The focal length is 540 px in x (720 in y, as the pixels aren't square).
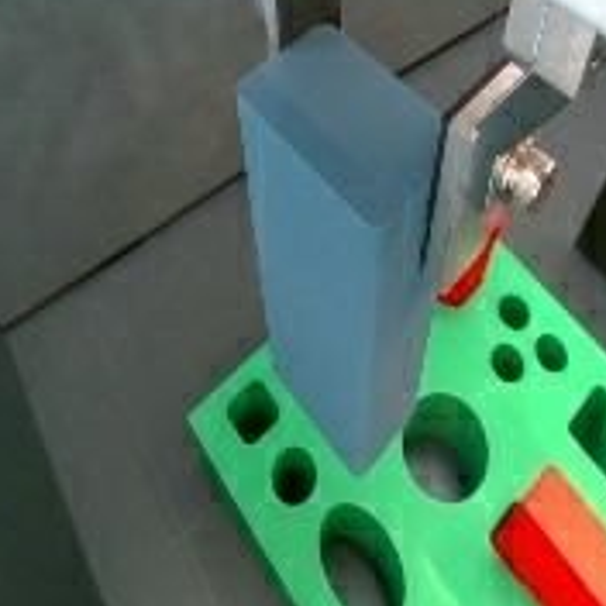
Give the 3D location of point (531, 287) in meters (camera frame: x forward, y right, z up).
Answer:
(0.368, 0.161, 0.008)

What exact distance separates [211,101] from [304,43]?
331 mm

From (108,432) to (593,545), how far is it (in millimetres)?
303

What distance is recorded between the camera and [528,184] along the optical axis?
10.6cm

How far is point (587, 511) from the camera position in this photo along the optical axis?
253mm

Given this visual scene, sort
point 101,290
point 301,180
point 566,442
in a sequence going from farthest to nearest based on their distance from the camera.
point 101,290 > point 566,442 > point 301,180

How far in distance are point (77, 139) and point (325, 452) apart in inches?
10.29

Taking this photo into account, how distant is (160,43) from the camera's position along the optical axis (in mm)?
432

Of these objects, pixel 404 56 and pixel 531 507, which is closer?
pixel 531 507

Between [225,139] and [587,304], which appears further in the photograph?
[225,139]

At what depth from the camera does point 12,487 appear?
0.319 metres

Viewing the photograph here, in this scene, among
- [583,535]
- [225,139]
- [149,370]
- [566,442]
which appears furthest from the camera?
[225,139]

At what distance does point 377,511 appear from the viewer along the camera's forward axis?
1.002 ft

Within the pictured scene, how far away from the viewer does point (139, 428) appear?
0.381m

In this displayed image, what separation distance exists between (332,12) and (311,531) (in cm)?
21.9

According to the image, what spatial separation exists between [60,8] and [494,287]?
0.348 metres

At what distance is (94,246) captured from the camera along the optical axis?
0.431m

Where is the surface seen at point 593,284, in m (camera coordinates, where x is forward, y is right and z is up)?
(0.430, 0.241, 0.012)

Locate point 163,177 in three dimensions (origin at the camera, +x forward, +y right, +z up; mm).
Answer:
(447, -113, 77)

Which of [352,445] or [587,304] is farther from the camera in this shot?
[587,304]

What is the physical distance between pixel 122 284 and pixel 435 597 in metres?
0.289

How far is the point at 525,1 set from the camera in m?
0.095

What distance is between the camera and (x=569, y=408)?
33.0 centimetres
